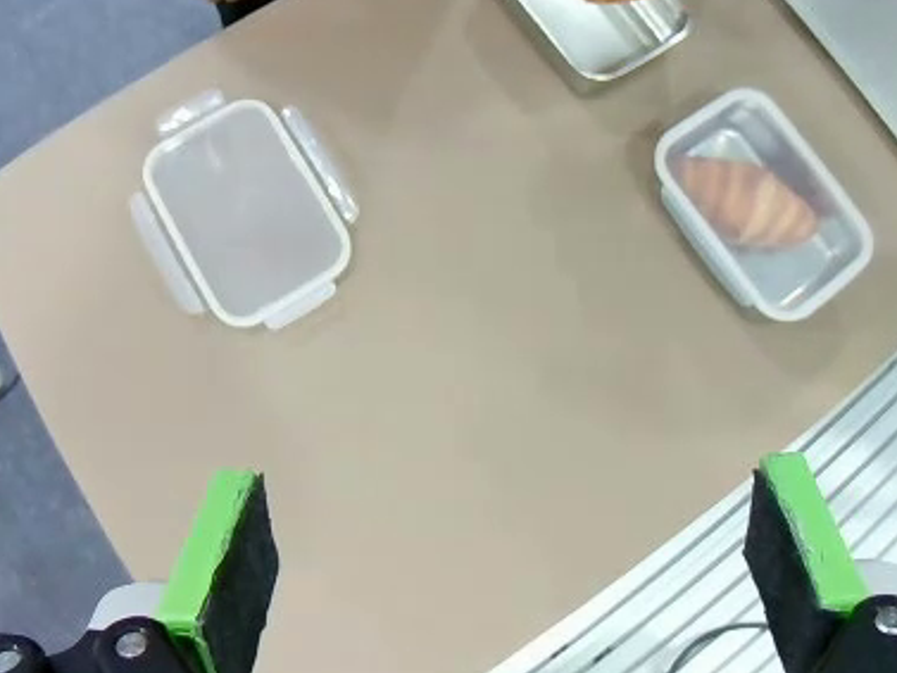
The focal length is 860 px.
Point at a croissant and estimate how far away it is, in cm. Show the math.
Pixel: (745, 203)
Opposite edges: (692, 158), (794, 244)
Span in the image = √((794 − 692)² + (244 − 158)²) = 133 px
True span ≈ 11.9 cm
Depth = focal length × true span / span in the image = 860 × 11.9 / 133 = 76.9 cm
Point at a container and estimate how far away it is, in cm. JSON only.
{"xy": [741, 127], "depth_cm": 75.6}
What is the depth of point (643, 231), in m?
0.74
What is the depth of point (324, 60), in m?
0.76
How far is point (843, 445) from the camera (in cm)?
84.6
